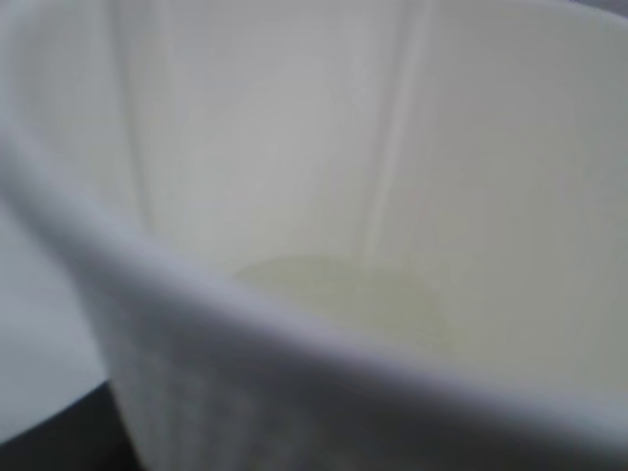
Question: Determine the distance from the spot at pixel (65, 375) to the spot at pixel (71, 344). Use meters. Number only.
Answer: 0.016

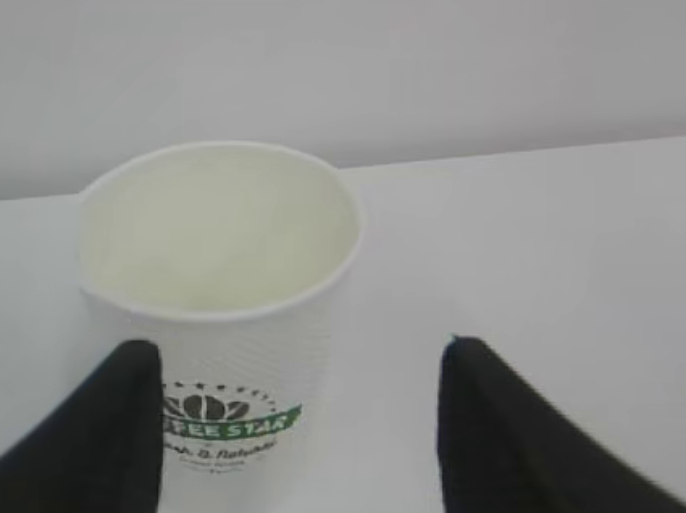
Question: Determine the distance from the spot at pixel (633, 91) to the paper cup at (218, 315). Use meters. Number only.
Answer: 0.380

